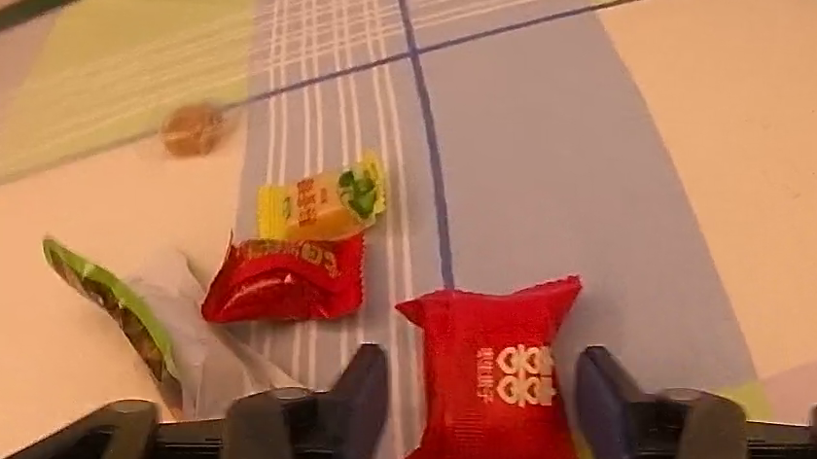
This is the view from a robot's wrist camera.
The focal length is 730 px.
Which has the larger depth value, the red snack packet or the red sachet? the red sachet
How long is the yellow-green candy in actual size (cm)? 4.6 cm
